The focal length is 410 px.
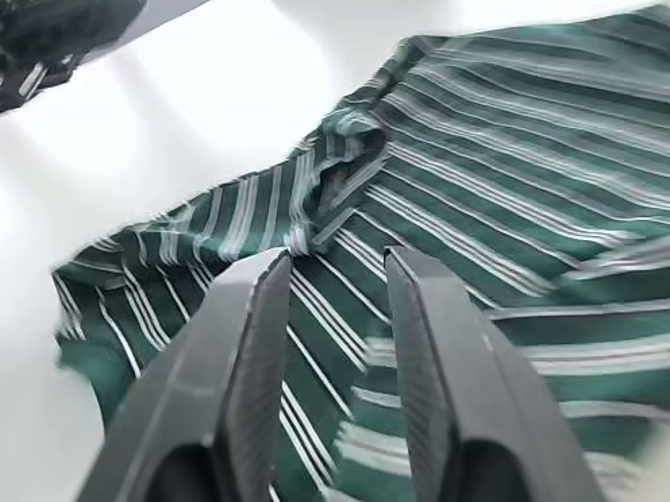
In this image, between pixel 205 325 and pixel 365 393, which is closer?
pixel 205 325

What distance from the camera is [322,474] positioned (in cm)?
16.2

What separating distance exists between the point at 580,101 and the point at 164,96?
446mm

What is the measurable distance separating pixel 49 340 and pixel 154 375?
0.263 metres

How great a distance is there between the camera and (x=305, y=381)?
19.1 cm

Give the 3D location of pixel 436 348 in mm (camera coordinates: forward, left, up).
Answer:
(64, -16, -15)

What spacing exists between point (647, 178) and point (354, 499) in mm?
208

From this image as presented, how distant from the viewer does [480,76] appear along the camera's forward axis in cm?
32.4

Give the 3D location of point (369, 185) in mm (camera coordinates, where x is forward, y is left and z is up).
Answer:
(273, -23, 44)

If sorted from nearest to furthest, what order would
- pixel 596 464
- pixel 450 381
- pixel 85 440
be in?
1. pixel 450 381
2. pixel 596 464
3. pixel 85 440

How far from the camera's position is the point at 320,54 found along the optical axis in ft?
1.468

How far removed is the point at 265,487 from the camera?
7.0cm

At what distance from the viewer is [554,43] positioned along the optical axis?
31.9 centimetres

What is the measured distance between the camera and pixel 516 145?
259 mm

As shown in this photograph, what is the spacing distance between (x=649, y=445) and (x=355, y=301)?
0.414 feet

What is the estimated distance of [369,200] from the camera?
10.37 inches

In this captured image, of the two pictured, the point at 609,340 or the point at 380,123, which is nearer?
the point at 609,340

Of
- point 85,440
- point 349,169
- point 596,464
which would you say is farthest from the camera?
point 349,169

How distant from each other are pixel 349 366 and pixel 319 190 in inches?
5.10

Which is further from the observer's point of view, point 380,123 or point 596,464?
point 380,123

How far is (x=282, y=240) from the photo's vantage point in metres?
0.253

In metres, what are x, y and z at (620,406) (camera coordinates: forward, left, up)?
(0.139, -0.095, -0.052)
